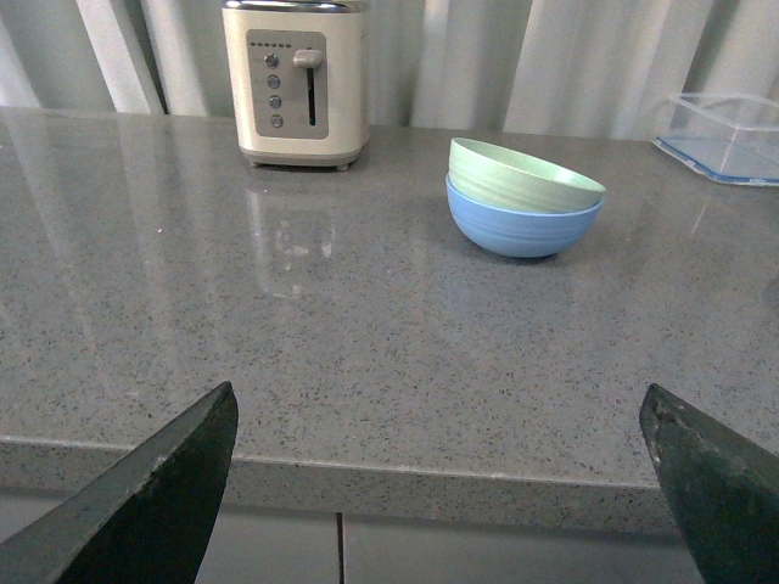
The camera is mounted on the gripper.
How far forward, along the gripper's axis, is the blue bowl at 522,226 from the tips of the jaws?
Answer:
Around 276 millimeters to go.
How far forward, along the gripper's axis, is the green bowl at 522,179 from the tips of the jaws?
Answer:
Around 285 millimeters to go.
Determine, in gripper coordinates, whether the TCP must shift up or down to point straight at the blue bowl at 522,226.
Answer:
It's down in the gripper's frame.
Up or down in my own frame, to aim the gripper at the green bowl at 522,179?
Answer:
Shift down.
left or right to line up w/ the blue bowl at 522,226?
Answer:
Right, judging by the image.
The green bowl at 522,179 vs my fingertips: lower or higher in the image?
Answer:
The green bowl at 522,179 is higher in the image.
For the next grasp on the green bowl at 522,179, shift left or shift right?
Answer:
Right, as far as I can tell.
